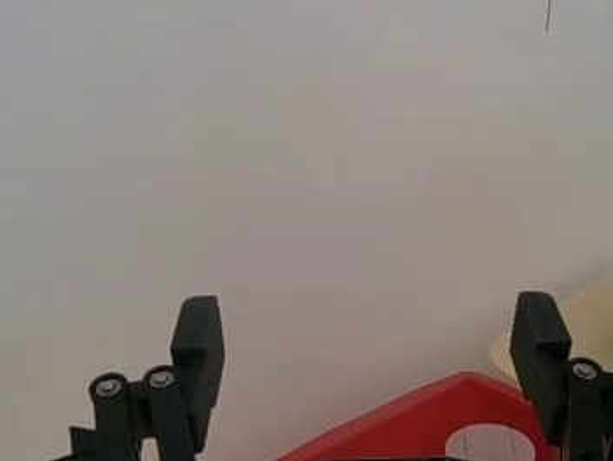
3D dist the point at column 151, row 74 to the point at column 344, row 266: 0.193m
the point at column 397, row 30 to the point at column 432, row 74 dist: 0.047m
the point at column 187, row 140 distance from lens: 0.421m
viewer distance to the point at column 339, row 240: 0.498m
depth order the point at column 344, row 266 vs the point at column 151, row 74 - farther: the point at column 344, row 266
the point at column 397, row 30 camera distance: 0.497m
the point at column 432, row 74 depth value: 0.523m
